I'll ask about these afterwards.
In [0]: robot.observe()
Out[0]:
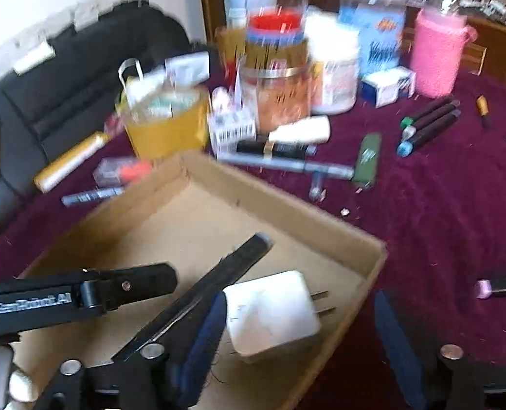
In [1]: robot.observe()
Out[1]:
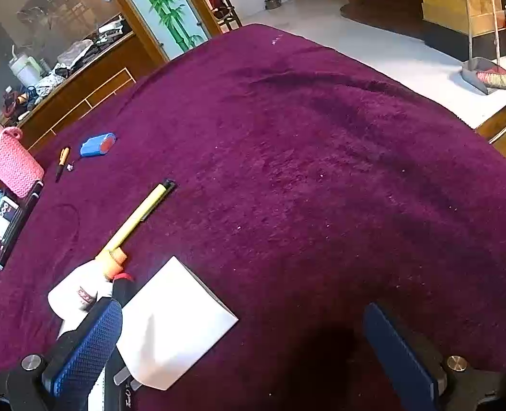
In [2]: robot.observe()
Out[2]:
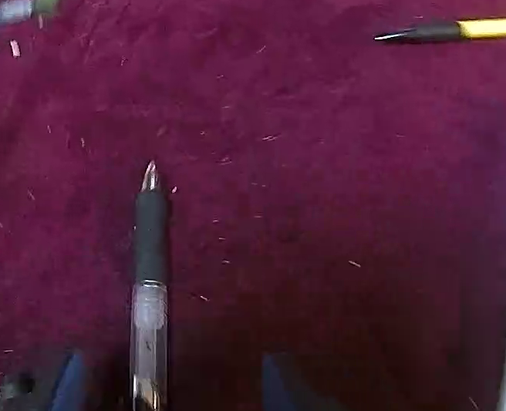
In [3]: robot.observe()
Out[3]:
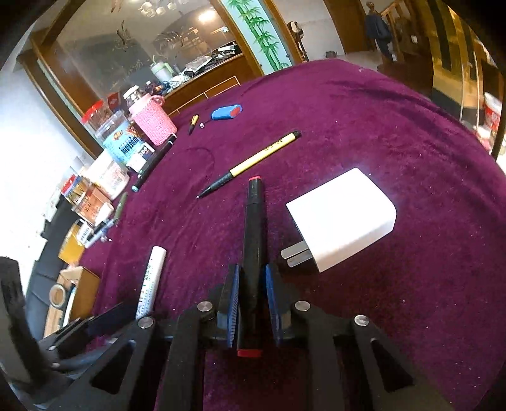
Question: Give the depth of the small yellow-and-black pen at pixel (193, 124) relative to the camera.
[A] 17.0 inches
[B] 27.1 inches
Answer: [A]

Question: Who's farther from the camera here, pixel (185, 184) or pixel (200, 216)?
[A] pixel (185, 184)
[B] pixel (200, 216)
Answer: [A]

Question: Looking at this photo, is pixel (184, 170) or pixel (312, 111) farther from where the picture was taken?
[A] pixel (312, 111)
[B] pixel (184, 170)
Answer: [B]

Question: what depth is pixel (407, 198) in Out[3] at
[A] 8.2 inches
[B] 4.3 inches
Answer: [B]

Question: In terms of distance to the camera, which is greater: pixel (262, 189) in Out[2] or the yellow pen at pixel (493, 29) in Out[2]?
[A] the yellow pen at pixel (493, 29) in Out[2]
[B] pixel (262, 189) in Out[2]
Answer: [A]

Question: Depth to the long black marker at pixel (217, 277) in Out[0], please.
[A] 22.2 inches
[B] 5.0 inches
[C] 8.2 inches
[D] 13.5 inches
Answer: [C]

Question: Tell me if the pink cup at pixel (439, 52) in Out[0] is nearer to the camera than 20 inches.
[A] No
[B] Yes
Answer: [B]

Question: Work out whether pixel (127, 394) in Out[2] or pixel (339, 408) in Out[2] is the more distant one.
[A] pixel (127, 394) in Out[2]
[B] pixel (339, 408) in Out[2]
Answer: [A]

